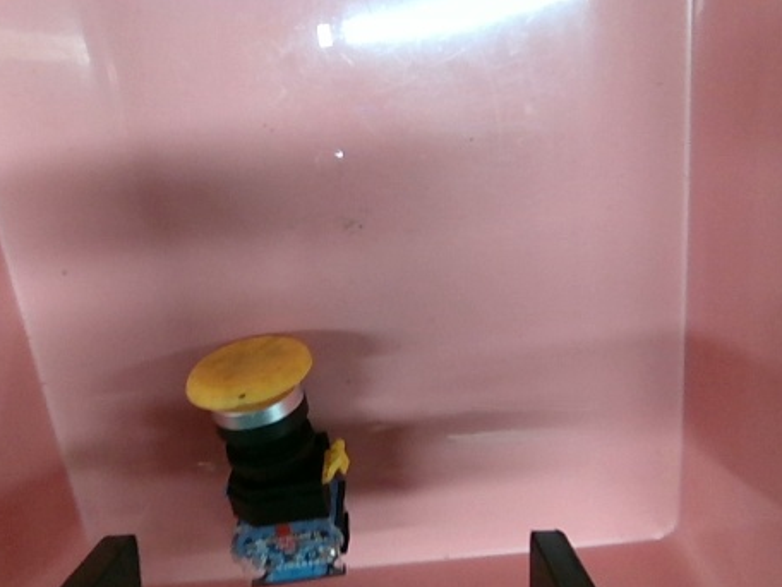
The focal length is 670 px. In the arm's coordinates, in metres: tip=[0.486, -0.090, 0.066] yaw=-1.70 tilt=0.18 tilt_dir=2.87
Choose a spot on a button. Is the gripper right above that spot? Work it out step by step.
Button: at (270, 457)
Going straight down, the gripper lands at: (352, 406)
Gap right in the picture ~ -0.026 m
Gap up in the picture ~ -0.005 m
Picture right, in the arm's axes = (cos(yaw), sin(yaw)) = (cos(-1.70), sin(-1.70)) = (-0.129, -0.992)
Picture up, in the arm's axes = (-sin(yaw), cos(yaw)) = (0.992, -0.129)
Move = gap right * picture right + gap up * picture up = -0.026 * (-0.129, -0.992) + (-0.005) * (0.992, -0.129) = (-0.002, 0.026) m
Goal = tip + move = (0.486, -0.090) + (-0.002, 0.026) = (0.484, -0.064) m
Length of the move = sqrt((-0.002)**2 + 0.026**2) = 0.026 m
Lined up (within 0.02 m)? 0.026 >= 0.02, so no
